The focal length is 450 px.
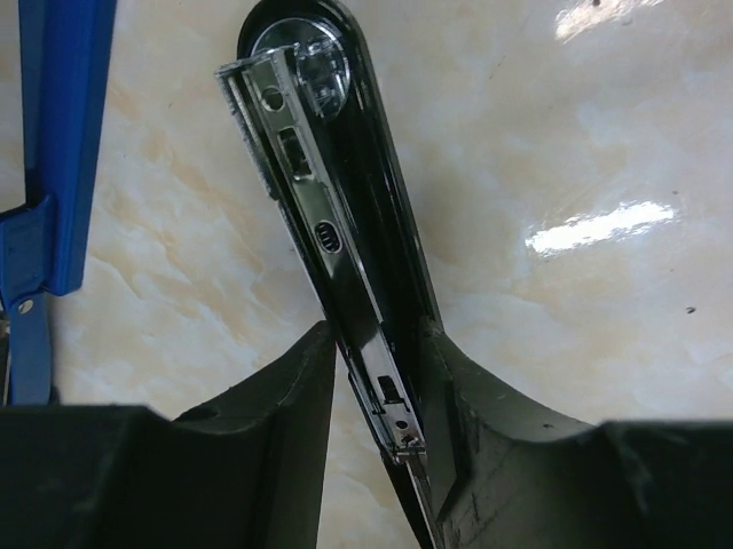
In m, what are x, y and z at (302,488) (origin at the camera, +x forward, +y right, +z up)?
(0.087, -0.014, -0.042)

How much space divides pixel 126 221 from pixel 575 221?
0.157m

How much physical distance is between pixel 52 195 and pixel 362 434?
0.497ft

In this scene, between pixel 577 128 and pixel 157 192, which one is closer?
pixel 577 128

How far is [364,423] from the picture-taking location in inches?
7.55

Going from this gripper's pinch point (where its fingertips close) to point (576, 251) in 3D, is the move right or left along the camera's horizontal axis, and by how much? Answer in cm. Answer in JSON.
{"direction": "right", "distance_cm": 6.1}

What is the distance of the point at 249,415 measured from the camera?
0.238 ft

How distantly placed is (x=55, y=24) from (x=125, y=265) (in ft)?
0.282

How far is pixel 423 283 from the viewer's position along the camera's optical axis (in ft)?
0.435

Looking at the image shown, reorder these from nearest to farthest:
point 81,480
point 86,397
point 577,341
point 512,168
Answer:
point 81,480 < point 512,168 < point 577,341 < point 86,397

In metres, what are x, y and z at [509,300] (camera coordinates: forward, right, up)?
(0.149, 0.045, -0.008)

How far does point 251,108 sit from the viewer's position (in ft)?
0.340

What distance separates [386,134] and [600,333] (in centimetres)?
9.6

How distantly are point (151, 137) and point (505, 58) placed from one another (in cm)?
11.4

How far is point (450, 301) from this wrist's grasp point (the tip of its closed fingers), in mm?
28

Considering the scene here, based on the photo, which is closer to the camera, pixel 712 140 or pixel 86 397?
pixel 712 140

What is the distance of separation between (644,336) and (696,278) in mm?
24

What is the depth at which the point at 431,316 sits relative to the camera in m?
0.140

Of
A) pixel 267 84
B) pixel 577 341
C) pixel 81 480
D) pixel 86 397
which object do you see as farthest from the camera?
pixel 86 397

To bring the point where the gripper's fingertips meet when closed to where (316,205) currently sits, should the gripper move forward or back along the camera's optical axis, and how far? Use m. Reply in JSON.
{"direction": "back", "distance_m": 0.036}

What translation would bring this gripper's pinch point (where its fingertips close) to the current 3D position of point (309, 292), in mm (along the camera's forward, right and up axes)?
(15, -24, 13)

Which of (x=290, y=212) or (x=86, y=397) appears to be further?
(x=86, y=397)

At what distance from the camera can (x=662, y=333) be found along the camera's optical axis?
0.142 m

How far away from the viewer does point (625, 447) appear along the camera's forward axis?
3.2 cm

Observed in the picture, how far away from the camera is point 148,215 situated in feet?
0.538

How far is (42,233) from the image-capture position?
0.527 feet

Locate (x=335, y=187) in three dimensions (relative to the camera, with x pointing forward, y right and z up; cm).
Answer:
(11.2, -0.9, 2.2)
